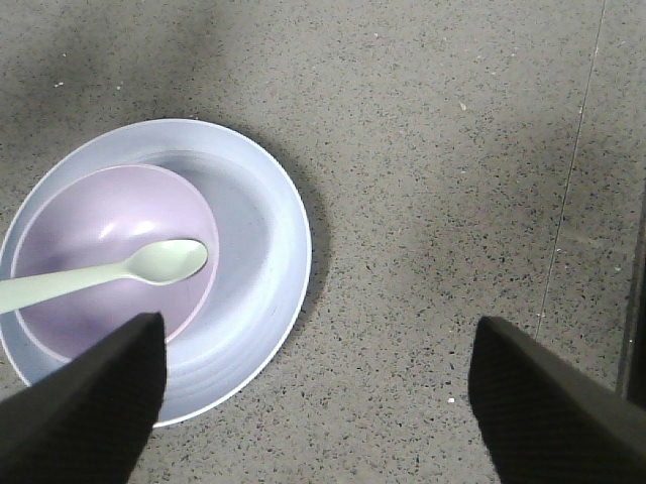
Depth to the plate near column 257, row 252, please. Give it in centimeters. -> Roughly 37.2 centimeters.
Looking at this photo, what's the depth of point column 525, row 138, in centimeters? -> Maybe 40.2 centimeters.
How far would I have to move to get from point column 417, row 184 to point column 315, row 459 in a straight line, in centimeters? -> It's about 21.2 centimeters.
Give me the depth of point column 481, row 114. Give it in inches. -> Roughly 16.3 inches.
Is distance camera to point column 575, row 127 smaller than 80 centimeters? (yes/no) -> Yes
